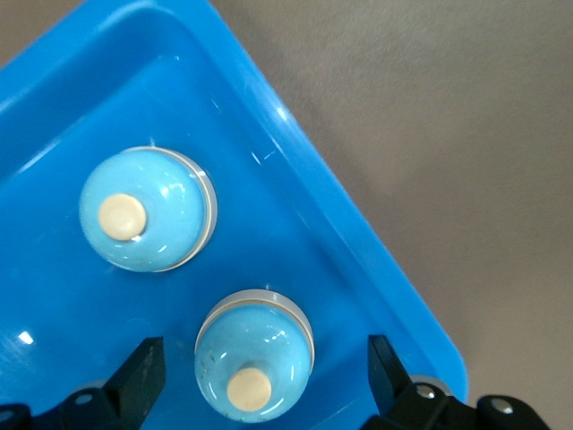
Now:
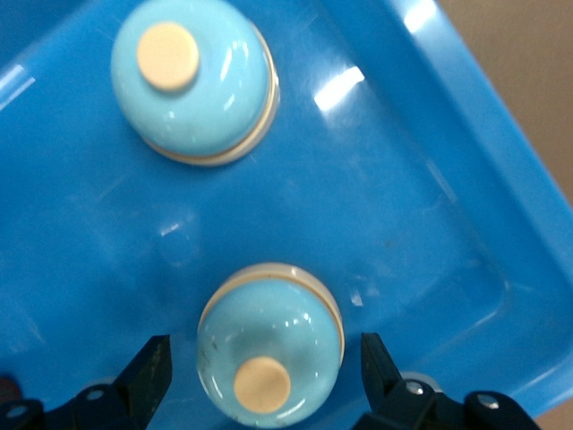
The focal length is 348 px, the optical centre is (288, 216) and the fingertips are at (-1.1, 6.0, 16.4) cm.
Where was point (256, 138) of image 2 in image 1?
[205, 240]
